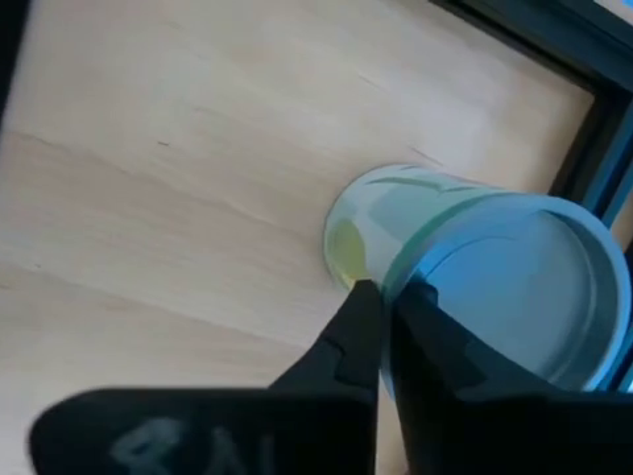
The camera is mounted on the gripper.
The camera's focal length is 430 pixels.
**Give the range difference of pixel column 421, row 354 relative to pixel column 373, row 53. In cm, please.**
Around -8.7 cm.

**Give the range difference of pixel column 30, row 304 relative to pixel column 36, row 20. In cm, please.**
Around 2.2 cm.

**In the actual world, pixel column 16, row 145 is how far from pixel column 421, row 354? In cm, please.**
Around 15.1 cm.

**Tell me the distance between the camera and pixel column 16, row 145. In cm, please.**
Around 14.8 cm.

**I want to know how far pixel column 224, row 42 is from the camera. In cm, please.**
Around 15.0 cm.

